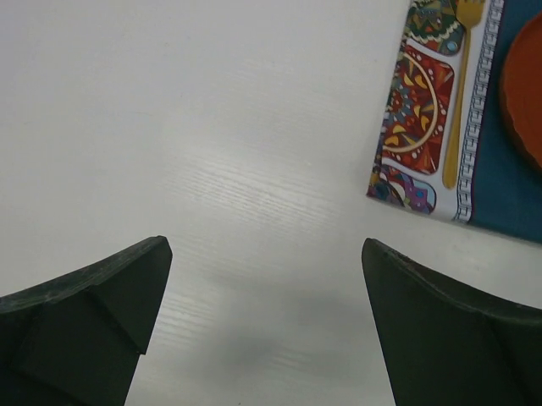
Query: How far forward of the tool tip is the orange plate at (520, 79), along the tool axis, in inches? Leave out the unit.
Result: 7.4
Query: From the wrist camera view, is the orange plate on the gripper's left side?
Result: no
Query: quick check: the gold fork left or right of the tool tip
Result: right
